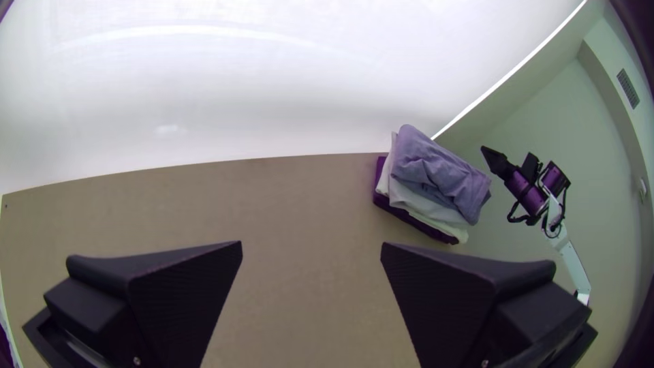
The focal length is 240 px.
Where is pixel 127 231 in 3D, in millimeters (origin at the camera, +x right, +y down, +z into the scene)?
(-281, 66, 277)

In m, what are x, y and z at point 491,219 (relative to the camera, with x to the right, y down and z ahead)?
(1.377, 0.238, 1.391)

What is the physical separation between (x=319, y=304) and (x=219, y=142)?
35.9cm

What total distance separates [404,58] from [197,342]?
53.6cm

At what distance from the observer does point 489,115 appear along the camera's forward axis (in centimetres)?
116.9

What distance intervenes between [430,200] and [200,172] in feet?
1.64

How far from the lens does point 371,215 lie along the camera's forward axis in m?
0.53

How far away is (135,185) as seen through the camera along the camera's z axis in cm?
31.2

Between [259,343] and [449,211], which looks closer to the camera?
[259,343]

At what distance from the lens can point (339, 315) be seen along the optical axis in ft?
1.25

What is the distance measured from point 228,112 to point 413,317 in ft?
1.32

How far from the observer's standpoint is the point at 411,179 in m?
0.48

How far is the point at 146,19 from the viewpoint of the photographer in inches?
6.51

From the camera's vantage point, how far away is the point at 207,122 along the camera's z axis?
37.9cm

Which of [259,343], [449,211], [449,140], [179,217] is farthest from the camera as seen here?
[449,140]

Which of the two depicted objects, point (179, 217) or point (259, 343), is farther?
point (179, 217)

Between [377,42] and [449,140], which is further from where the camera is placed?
[449,140]

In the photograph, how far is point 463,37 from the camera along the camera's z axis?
1.248 ft

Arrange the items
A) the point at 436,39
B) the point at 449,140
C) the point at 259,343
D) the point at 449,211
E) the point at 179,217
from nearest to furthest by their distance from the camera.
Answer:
the point at 259,343 < the point at 179,217 < the point at 436,39 < the point at 449,211 < the point at 449,140

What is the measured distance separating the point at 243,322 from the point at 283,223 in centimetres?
18.7

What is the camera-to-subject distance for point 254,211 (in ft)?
1.32

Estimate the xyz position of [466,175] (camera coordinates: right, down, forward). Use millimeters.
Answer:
(391, -32, 494)

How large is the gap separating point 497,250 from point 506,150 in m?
0.77
